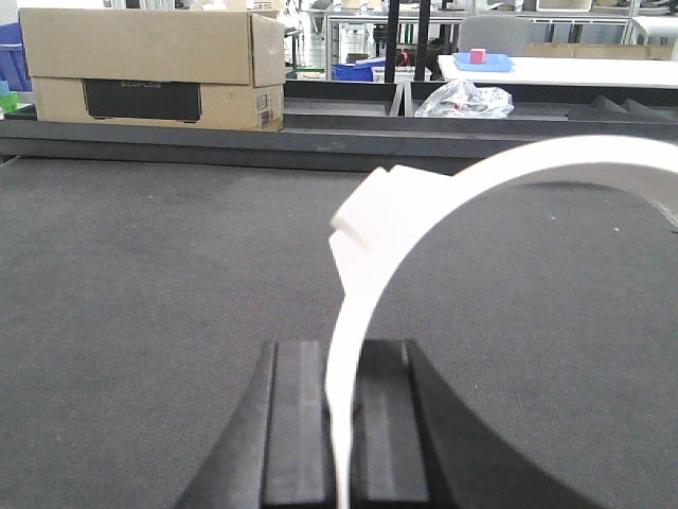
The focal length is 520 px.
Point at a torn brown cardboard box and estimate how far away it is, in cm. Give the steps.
Location: (123, 66)
Edge pixels: (27, 66), (284, 71)
Apparent span = sqrt((284 - 27)**2 + (71 - 66)**2) = 257 px
Actual span ~ 51.2 cm
Depth = focal length * actual span / apparent span = 520 * 51.2 / 257 = 103.6 cm
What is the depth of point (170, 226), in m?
0.849
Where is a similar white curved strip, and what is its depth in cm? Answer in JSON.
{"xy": [400, 202], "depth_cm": 12.6}
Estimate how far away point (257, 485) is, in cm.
7.4
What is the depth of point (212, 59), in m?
1.017
